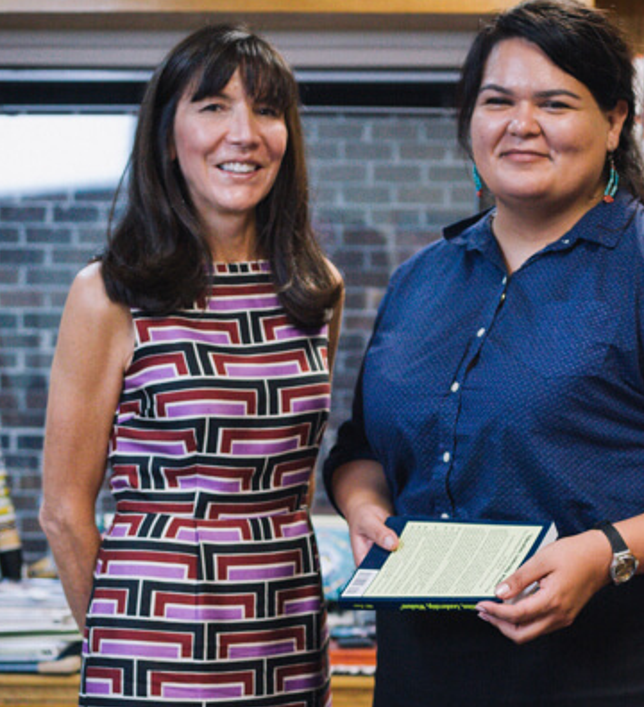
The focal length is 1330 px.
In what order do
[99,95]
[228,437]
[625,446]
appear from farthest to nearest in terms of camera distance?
[99,95] → [228,437] → [625,446]

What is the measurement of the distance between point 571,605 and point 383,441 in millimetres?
364

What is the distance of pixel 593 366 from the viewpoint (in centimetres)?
137

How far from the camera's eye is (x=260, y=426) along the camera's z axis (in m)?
1.75

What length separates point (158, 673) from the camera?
1704 millimetres

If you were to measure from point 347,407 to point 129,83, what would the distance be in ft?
3.17

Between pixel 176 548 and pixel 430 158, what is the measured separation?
185 cm

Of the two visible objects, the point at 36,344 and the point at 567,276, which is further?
the point at 36,344

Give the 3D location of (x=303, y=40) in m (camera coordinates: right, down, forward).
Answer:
(-0.04, -0.75, 3.25)

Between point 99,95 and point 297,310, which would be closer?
point 297,310

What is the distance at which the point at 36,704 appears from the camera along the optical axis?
9.06 ft

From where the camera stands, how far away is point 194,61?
5.89ft

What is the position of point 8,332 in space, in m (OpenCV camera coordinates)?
(-0.79, -0.05, 3.39)

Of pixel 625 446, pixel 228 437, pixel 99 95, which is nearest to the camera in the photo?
pixel 625 446

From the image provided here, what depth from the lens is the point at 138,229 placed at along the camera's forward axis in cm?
182

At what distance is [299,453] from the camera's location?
1796mm

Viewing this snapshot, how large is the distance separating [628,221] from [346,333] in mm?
1926

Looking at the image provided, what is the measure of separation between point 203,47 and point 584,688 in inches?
38.1

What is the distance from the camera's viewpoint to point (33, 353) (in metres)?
3.39

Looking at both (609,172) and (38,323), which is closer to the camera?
(609,172)

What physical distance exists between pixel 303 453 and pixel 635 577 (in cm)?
56

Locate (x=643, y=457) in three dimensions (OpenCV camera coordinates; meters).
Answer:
(0.34, 0.11, 1.38)

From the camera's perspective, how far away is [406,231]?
3.34m
